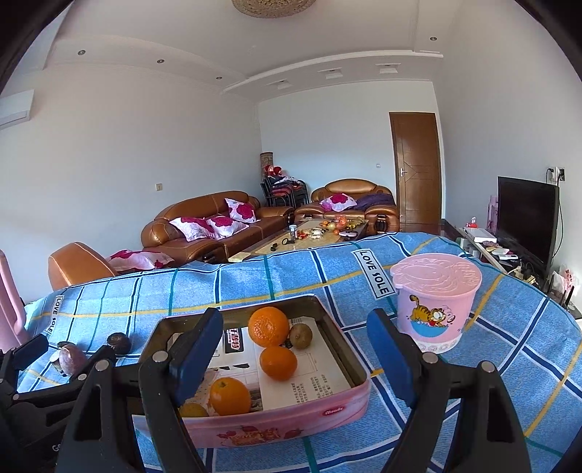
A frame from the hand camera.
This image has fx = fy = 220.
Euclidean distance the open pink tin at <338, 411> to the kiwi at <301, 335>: 4.2 inches.
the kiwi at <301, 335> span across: 1.0 inches.
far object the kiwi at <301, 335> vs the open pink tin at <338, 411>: The kiwi.
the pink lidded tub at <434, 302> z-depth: 6.7 inches.
